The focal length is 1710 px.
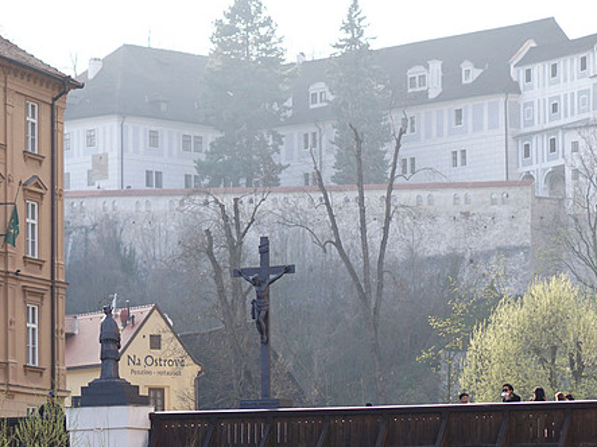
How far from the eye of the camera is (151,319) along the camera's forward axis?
75.5m

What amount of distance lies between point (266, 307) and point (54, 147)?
2410 cm

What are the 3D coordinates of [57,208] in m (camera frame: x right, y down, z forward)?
(-7.72, -0.48, 55.38)

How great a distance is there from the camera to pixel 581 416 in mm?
29419

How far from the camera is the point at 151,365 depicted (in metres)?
74.8

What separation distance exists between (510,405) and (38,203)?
27.7 m

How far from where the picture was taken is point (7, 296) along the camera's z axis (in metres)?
51.9

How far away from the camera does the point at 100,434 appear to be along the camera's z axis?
105 feet

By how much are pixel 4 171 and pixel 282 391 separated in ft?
96.8

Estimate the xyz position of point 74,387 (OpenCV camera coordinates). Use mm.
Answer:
(-9281, 6802, 71247)

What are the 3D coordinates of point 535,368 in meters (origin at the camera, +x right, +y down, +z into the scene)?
(9.71, 5.92, 69.61)

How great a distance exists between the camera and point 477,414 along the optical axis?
30.2m

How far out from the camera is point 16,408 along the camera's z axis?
5179 centimetres

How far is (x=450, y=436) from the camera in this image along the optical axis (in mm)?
30239

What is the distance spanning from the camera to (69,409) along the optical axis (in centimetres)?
3234

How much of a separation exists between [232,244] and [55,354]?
575 inches
